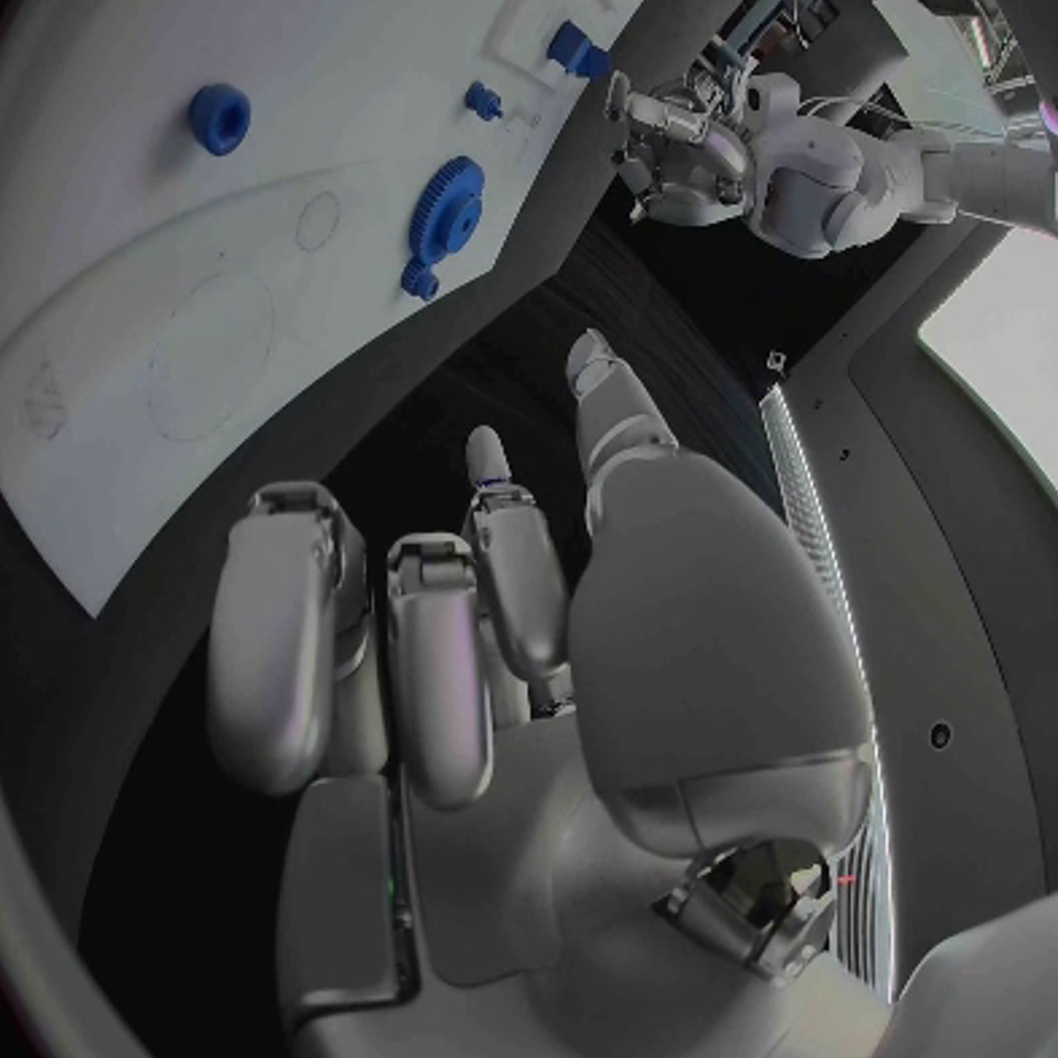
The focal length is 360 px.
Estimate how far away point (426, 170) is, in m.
0.15
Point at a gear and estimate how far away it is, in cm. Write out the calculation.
Position in the image: (445, 211)
Endpoints: (415, 293), (469, 158)
Size in pixels = sqrt((469 - 415)^2 + (293 - 158)^2) = 145 px
Real size: about 7.6 cm
Depth = focal length * real size / size in pixels = 360 * 7.6 / 145 = 18.9 cm
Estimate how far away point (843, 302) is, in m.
2.42
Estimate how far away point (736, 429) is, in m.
2.31
